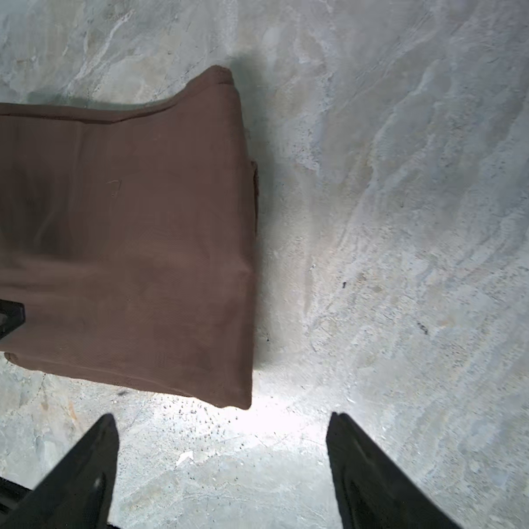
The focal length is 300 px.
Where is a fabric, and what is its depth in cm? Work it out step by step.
Location: (123, 210)
Opposite edges: (118, 111), (129, 386)
Size in pixels = √((129 - 118)² + (386 - 111)²) = 275 px
True size ≈ 24.3 cm
Distance = focal length · true size / size in pixels = 300 · 24.3 / 275 = 26.5 cm
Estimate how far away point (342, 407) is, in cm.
23.2
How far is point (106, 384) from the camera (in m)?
0.316
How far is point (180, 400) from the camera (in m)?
0.283
